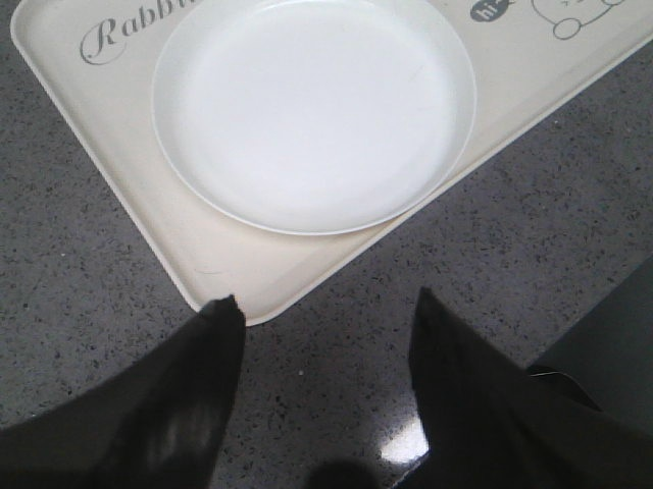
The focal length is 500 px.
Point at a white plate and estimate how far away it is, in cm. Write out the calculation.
Pixel: (311, 116)
Endpoints: (153, 117), (473, 117)
Size in the image = 473 - 153 = 320 px
Actual size ≈ 18.4 cm
Depth = focal length · actual size / size in the image = 500 · 18.4 / 320 = 28.8 cm
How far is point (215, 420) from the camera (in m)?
0.105
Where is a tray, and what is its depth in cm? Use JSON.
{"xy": [92, 51], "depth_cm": 32.7}
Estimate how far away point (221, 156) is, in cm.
29.5
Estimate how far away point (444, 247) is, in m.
0.277
